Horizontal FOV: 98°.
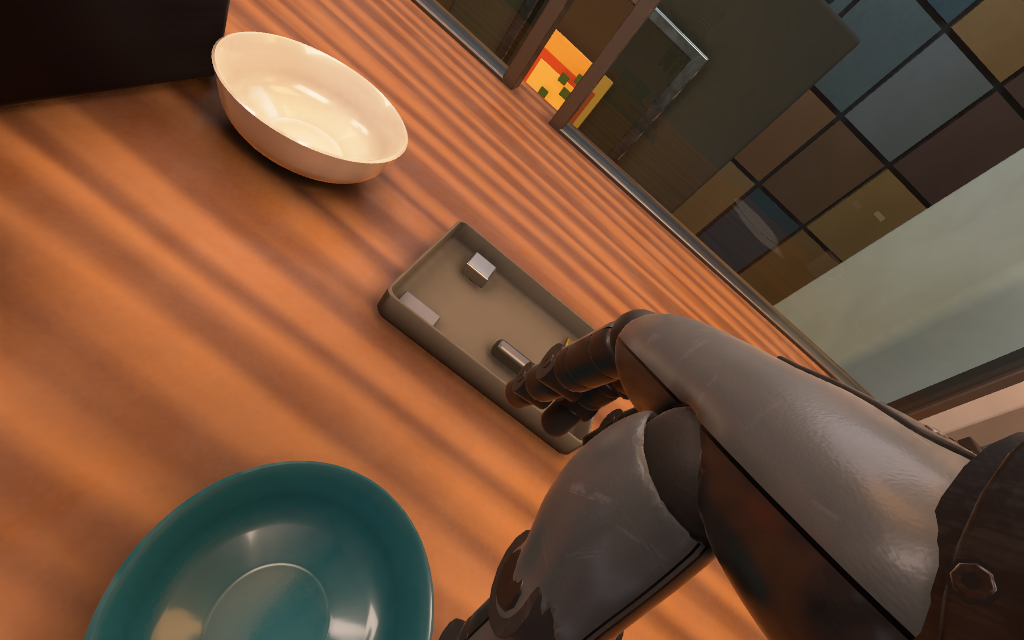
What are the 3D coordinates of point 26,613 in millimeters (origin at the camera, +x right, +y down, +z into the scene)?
(-201, 122, 184)

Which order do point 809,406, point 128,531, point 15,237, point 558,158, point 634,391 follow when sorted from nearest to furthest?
point 809,406
point 634,391
point 128,531
point 15,237
point 558,158

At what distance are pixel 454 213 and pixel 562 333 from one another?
19.4 centimetres

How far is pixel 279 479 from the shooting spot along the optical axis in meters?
0.23

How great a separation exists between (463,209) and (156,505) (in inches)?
16.43

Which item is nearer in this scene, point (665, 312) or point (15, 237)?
point (15, 237)

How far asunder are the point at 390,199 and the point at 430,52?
0.46 m

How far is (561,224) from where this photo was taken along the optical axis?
687 millimetres

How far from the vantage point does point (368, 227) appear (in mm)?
434

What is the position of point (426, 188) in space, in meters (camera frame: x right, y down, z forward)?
(-0.102, -0.158, 0.531)

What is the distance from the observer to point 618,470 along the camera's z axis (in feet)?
0.27

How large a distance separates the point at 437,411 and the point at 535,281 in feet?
0.66

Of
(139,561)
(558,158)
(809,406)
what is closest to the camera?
(809,406)

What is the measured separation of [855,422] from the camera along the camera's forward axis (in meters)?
0.06

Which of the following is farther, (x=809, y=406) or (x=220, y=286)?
(x=220, y=286)

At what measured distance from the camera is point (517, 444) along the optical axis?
0.39 meters

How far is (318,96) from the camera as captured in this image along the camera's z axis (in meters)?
0.47

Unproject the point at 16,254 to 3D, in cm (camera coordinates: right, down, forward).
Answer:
(-28.4, -3.8, 25.4)

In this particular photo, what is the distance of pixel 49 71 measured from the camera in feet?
0.99

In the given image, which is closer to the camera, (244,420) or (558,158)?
(244,420)

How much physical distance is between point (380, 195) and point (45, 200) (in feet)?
0.83

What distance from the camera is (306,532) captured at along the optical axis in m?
0.24

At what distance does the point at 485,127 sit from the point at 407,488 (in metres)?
0.61
